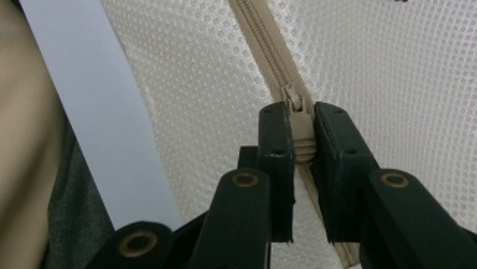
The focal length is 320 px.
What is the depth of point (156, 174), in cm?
16.0
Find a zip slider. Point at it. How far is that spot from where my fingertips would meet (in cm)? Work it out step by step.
Where the fingertips would meet: at (297, 127), depth ≈ 11.2 cm
Zip slider: at (301, 125), depth ≈ 9.6 cm
Ahead = object depth - fingertip depth = 9.6 - 11.2 = -1.6 cm
Right of the fingertips ≈ 0.0 cm
Down from the fingertips ≈ -0.1 cm
Total distance = √(ahead² + right² + down²) = √((-1.6)² + 0.0² + (-0.1)²) = 1.6 cm
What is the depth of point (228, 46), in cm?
11.2
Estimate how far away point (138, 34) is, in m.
0.132
